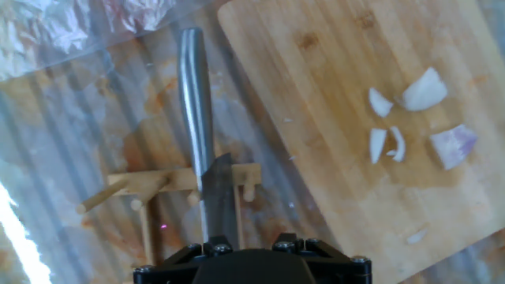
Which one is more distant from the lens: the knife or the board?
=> the board
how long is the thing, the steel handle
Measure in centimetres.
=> 11.6 cm
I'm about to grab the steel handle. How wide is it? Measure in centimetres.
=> 2.3 cm
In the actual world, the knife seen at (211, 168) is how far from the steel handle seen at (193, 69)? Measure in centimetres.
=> 8.2 cm
